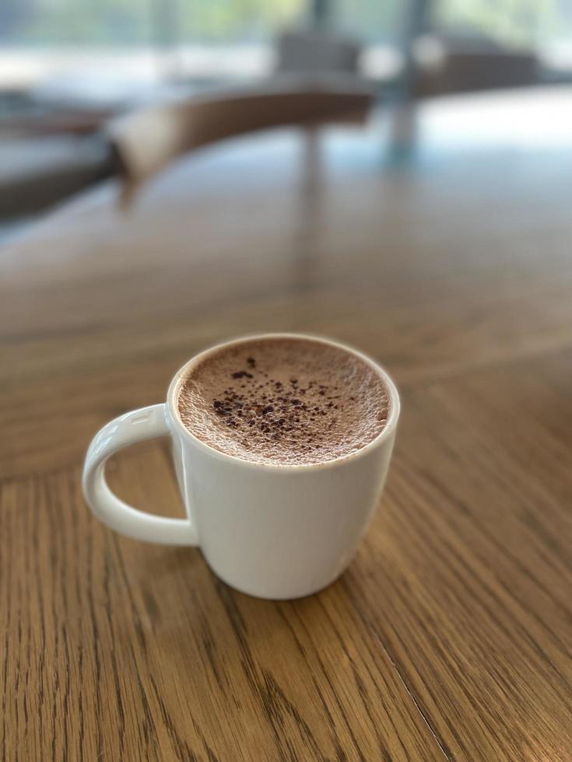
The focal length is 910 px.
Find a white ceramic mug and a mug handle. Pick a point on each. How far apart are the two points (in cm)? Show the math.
White ceramic mug: at (251, 499), depth ≈ 31.5 cm
Mug handle: at (112, 503), depth ≈ 34.7 cm
Offset across the image ≈ 5.4 cm
Depth offset = 34.7 - 31.5 = 3.2 cm
Distance = sqrt(offset across the image^2 + depth offset^2) = sqrt(5.4^2 + 3.2^2) = 6.3 cm
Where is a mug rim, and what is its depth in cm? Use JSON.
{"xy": [283, 466], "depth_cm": 30.8}
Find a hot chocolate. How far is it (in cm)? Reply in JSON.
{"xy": [283, 400], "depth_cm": 35.3}
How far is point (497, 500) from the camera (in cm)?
39.9
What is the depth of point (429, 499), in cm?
39.9
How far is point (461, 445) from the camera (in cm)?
43.1
